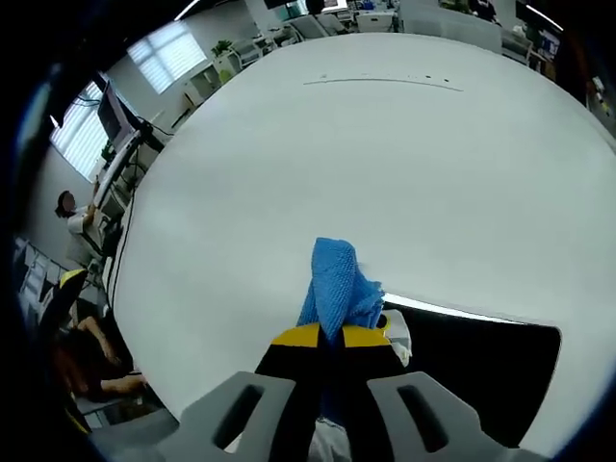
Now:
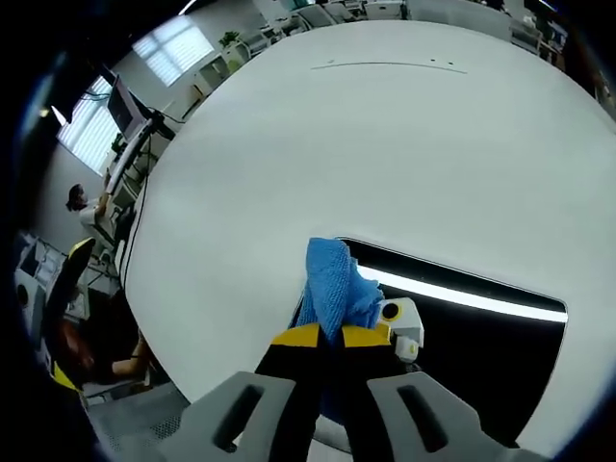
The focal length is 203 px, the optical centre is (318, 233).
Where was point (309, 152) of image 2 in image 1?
[301, 177]
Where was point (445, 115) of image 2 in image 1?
[442, 136]
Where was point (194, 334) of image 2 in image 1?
[187, 363]
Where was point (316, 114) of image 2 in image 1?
[308, 133]
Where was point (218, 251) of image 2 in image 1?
[208, 280]
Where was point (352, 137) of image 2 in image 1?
[347, 161]
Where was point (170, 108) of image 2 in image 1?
[160, 117]
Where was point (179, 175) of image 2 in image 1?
[166, 192]
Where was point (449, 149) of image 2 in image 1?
[447, 175]
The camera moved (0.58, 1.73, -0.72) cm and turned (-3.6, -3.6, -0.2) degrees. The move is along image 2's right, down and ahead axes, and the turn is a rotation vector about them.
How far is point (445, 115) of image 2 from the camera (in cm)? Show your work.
Match in image 1: (442, 136)
Lens distortion: too large to triangulate
Estimated depth ~ 17.6 cm
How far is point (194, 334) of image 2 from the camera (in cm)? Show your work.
Match in image 1: (187, 363)
Lens distortion: too large to triangulate
Estimated depth ~ 17.3 cm
